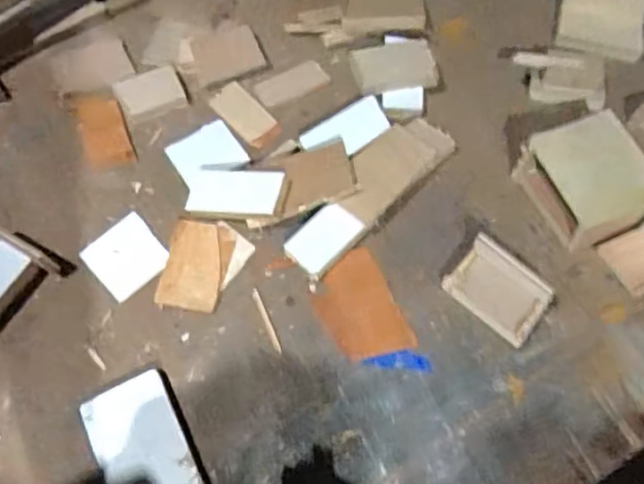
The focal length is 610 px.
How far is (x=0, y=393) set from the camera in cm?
56.4

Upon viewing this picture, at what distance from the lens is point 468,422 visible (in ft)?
1.780

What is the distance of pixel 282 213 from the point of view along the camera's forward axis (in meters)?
0.613

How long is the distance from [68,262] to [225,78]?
0.266 m

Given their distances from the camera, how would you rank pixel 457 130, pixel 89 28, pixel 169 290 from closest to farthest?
pixel 169 290 → pixel 457 130 → pixel 89 28

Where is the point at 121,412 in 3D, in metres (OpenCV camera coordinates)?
(-0.178, 0.151, 0.541)

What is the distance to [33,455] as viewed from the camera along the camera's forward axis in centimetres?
54.2

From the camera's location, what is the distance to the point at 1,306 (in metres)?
0.582

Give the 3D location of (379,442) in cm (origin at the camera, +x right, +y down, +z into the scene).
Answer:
(5.0, 17.6, 53.8)

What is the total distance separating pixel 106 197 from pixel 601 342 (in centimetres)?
51.7

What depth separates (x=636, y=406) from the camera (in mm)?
542

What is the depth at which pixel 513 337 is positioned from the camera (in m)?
0.552

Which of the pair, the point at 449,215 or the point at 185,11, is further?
the point at 185,11

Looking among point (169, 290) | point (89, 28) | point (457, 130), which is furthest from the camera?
point (89, 28)

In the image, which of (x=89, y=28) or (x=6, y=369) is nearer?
(x=6, y=369)

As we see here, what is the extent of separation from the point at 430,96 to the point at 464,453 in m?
0.373

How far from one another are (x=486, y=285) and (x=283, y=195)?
0.212 meters

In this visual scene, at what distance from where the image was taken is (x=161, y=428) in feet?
1.748

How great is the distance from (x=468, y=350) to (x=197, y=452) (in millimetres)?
261

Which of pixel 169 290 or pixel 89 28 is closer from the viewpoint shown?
pixel 169 290

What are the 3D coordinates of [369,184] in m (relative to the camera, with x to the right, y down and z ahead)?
(0.048, -0.057, 0.612)

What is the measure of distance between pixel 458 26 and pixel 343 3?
0.137 metres

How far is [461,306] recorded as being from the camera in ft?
1.917
